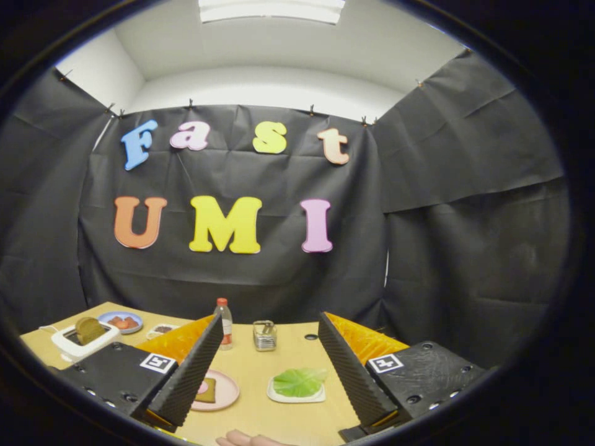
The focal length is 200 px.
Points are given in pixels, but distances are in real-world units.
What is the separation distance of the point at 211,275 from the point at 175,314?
329mm

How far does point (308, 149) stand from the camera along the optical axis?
3.623 feet

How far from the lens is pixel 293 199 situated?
1.046 metres

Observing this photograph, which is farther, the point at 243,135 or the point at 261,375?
the point at 243,135

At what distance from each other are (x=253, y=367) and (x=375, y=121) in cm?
163.0

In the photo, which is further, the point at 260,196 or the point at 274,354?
the point at 260,196

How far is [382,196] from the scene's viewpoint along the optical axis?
3.632 feet

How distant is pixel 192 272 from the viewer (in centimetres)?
85.9

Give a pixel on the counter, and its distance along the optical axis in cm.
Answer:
(253,371), 41.1 cm

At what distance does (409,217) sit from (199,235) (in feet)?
3.497

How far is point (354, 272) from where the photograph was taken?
1.031 metres

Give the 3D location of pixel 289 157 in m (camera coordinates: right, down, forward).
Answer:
(-0.037, -0.424, 1.074)

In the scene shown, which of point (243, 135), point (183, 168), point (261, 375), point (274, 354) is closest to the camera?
point (261, 375)

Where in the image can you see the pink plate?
(219, 391)

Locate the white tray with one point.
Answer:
(295,397)

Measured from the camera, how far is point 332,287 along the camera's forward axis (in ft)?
3.363

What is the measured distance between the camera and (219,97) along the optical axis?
3.343ft

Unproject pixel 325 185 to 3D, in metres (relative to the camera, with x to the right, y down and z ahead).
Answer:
(0.160, -0.239, 1.093)

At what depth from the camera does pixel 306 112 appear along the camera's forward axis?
1146 millimetres

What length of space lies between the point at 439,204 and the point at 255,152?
0.982 metres
